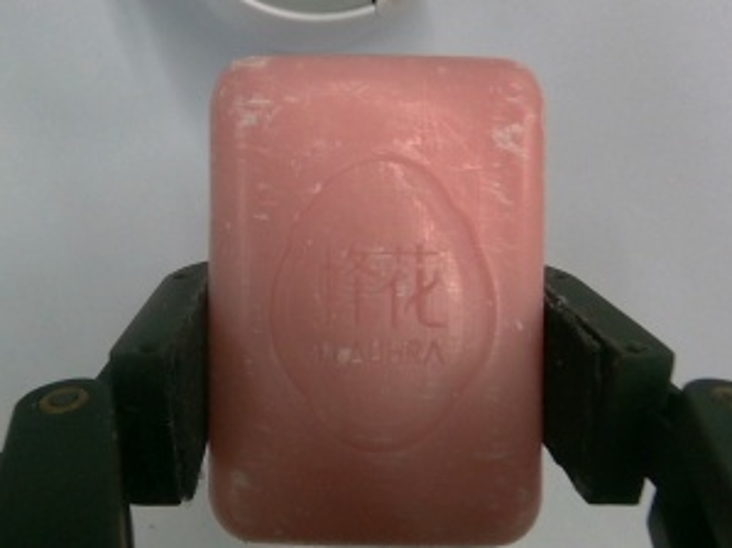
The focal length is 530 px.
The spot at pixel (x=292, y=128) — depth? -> Maybe 2.9 in.
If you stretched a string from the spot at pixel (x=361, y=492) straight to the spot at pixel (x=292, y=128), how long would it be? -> Around 2.1 in.
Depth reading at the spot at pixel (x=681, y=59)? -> Somewhere near 7.8 in.
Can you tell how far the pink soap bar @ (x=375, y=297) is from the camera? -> Around 3.0 in.
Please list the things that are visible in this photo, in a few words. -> Pink soap bar, dark gripper jaws, pale surface, partial white-rimmed object
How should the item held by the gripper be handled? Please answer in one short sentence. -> Grip it firmly but gently by its sides, and keep it dry so that it does not slip.
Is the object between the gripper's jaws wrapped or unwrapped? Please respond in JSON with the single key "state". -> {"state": "unwrapped"}
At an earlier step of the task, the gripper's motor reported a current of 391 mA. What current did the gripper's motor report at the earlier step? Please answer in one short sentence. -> The gripper's motor reported a current of 391 mA.
